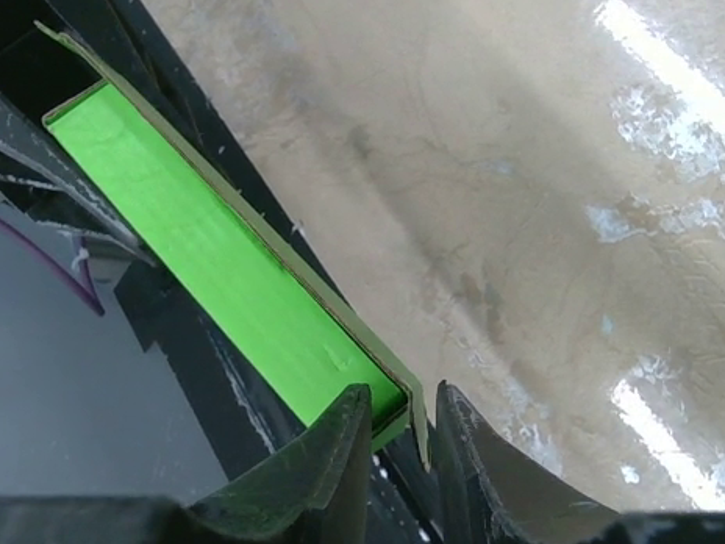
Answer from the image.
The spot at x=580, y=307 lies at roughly 29.1 cm from the camera.
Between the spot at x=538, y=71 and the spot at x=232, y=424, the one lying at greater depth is the spot at x=232, y=424.
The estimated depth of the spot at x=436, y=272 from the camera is 34.1 cm.
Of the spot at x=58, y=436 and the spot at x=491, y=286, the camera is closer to the spot at x=491, y=286.
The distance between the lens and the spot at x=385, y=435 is 15.1 cm.
